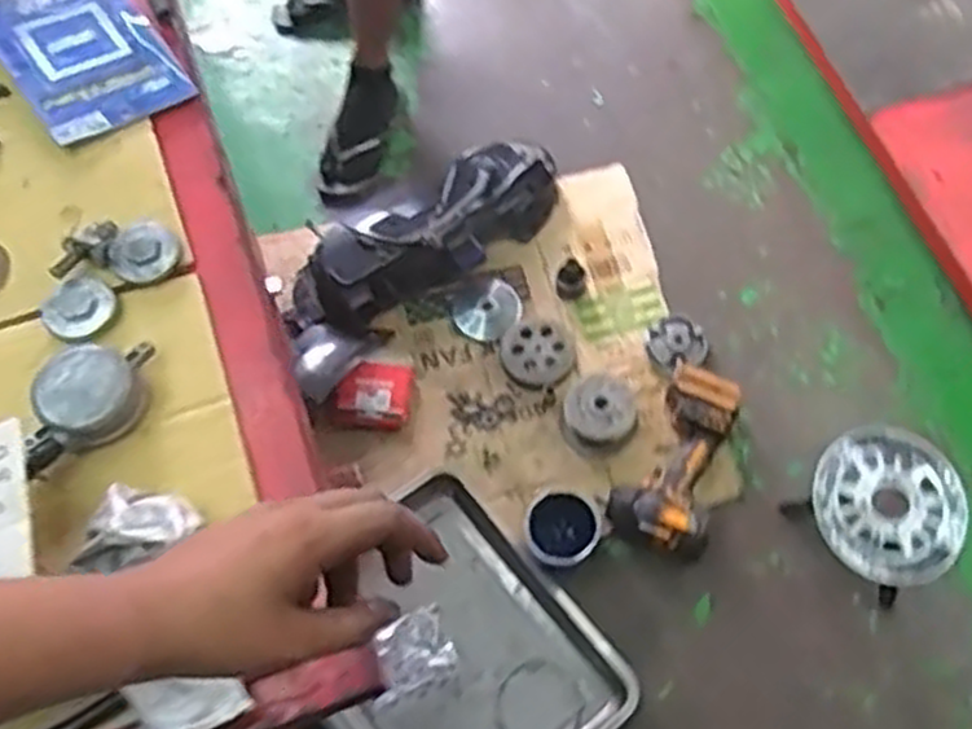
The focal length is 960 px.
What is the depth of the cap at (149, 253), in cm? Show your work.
Endpoints: (106, 252), (183, 252)
Physical size ~ 6.3 cm
Size in the image = 183 - 106 = 77 px
Depth = focal length * physical size / size in the image = 960 * 6.3 / 77 = 78.5 cm
